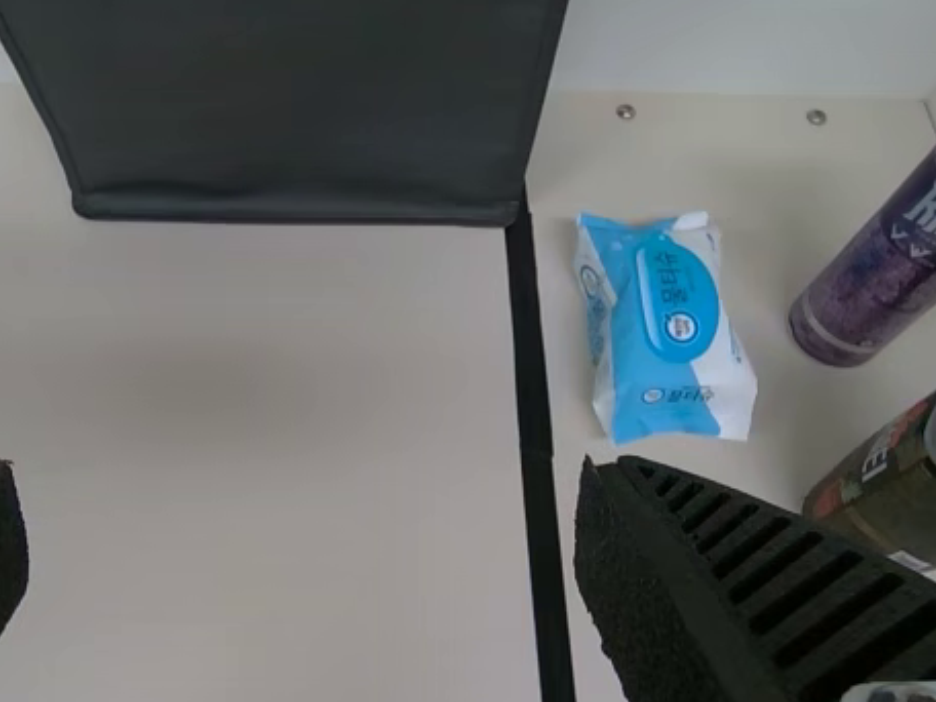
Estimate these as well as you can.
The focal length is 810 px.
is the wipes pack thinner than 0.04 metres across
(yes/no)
No.
